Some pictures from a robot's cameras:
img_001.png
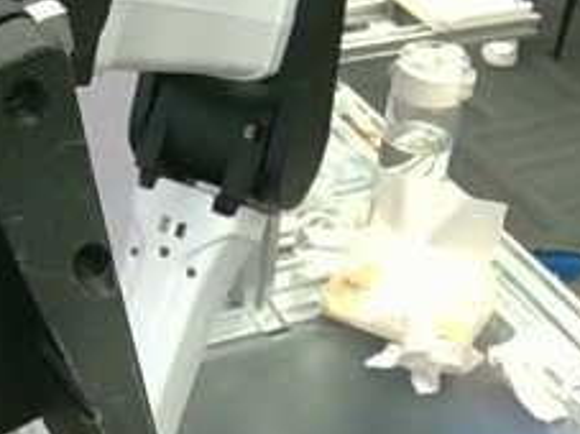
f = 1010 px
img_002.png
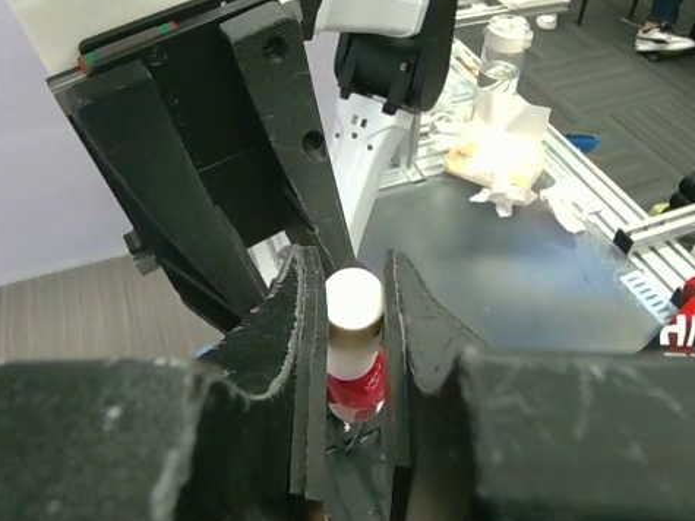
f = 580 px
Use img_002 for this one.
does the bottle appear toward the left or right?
right
